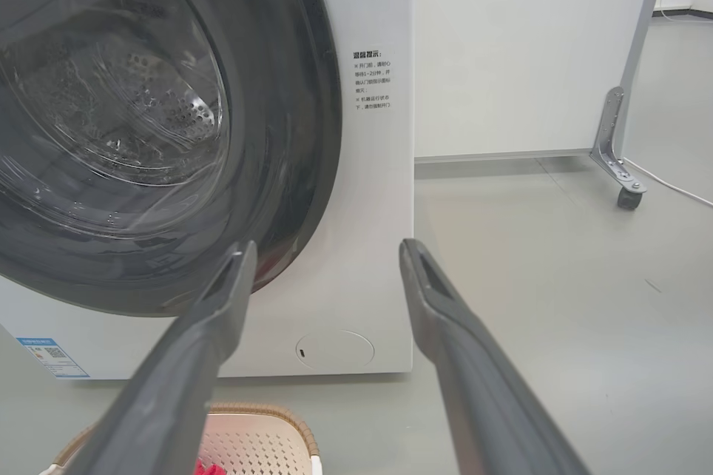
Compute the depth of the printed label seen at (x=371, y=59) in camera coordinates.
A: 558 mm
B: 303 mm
B
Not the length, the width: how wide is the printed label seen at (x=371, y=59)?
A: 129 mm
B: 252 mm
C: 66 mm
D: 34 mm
D
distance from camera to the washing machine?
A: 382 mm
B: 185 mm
A
